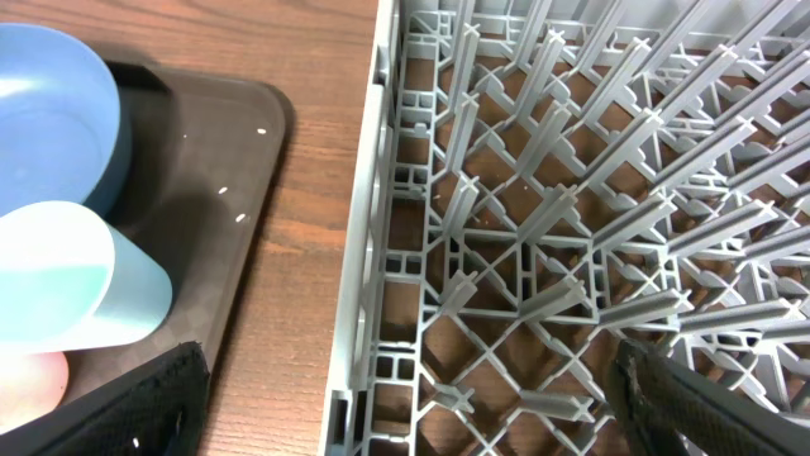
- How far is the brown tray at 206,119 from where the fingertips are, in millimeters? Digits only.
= 308
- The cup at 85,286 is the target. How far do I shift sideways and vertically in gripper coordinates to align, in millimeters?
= left: 206, down: 74
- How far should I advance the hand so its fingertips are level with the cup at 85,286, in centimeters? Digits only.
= 15.0
